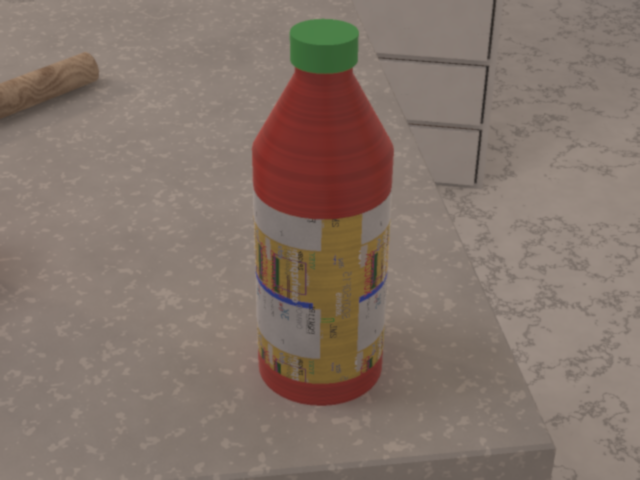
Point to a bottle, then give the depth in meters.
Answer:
(321,225), 0.461 meters

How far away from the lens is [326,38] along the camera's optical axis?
43.9 centimetres

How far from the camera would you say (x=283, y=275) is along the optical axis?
1.585 ft

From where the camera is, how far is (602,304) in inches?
69.34

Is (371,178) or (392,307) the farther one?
(392,307)

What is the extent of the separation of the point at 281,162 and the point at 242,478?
0.492 feet

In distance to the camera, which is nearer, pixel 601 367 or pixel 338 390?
pixel 338 390

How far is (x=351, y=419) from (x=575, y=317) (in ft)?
4.22

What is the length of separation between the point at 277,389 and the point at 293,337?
0.04 meters

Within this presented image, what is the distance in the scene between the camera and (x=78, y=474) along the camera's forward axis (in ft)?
1.58

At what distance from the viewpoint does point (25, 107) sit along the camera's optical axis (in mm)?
788

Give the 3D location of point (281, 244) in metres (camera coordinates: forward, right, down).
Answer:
(0.474, -0.018, 0.002)

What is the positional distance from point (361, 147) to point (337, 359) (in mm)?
113

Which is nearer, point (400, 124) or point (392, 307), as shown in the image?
point (392, 307)

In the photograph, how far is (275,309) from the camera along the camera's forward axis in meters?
0.50

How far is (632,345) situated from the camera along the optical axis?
1670 millimetres

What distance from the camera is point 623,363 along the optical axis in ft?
5.35

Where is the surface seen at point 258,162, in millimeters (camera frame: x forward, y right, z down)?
(464, -28, -35)
